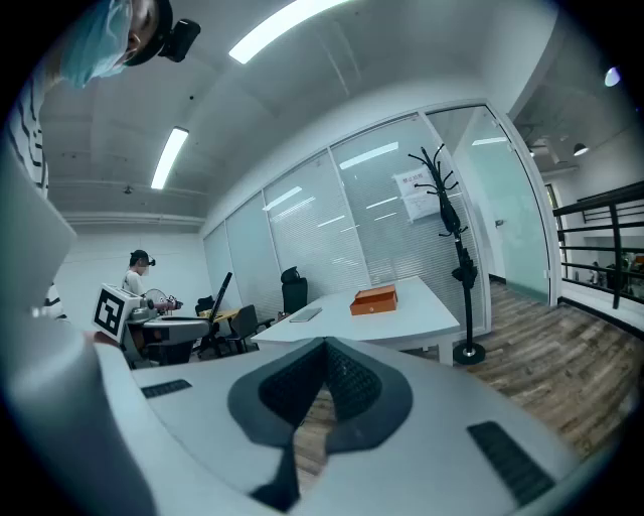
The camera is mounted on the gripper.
**Question:** Estimate the camera's range to point 198,294.
**Answer:** 2.73 metres

**Question:** closer one? point 259,206 / point 244,363
**Answer:** point 244,363

**Question:** Estimate the distance between the camera and point 395,129.
**Answer:** 1.23 metres

**Question:** If you stretched a string from point 431,223 straight to point 244,363, how long would it be?
**Answer:** 1.58 metres

**Question:** What's the range from the camera to point 431,223?
**Answer:** 1.21 metres

**Question:** Based on this photo, what's the distance between point 395,129 and point 198,294?
**Answer:** 4.38 metres

**Question:** Give me the range from the camera to point 409,186.
**Answer:** 1.25 metres

